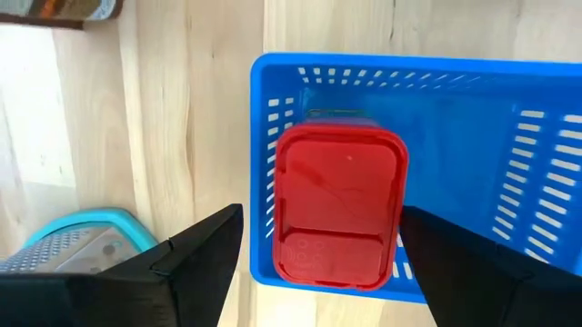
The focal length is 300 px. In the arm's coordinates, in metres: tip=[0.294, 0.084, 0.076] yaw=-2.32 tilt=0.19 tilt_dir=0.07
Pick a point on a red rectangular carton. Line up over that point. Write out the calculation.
Red rectangular carton: at (339, 207)
Spot straight below the gripper: (320, 217)
Error right in the picture ≈ 0.007 m
Error up in the picture ≈ 0.005 m
Picture right, in the arm's axes = (cos(yaw), sin(yaw)) = (cos(-2.32), sin(-2.32)) = (-0.681, -0.732)
Picture up, in the arm's axes = (-sin(yaw), cos(yaw)) = (0.732, -0.681)
Move = error right · picture right + error up · picture up = 0.007 · (-0.681, -0.732) + 0.005 · (0.732, -0.681) = (-0.001, -0.009) m
Goal = tip + move = (0.294, 0.084) + (-0.001, -0.009) = (0.293, 0.075) m
Length of the move = √((-0.001)² + (-0.009)²) = 0.009 m
Already lined up (within 0.02 m)? 0.009 < 0.02, so yes
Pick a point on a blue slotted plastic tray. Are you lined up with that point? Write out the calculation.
Blue slotted plastic tray: at (474, 137)
Spot straight below the gripper: (320, 217)
Error right in the picture ≈ 0.086 m
Error up in the picture ≈ 0.021 m
Picture right, in the arm's axes = (cos(yaw), sin(yaw)) = (cos(-2.32), sin(-2.32)) = (-0.681, -0.732)
Picture up, in the arm's axes = (-sin(yaw), cos(yaw)) = (0.732, -0.681)
Move = error right · picture right + error up · picture up = 0.086 · (-0.681, -0.732) + 0.021 · (0.732, -0.681) = (-0.043, -0.077) m
Goal = tip + move = (0.294, 0.084) + (-0.043, -0.077) = (0.251, 0.007) m
Length of the move = √((-0.043)² + (-0.077)²) = 0.088 m
Lined up (within 0.02 m)? 0.088 ≥ 0.02, so no
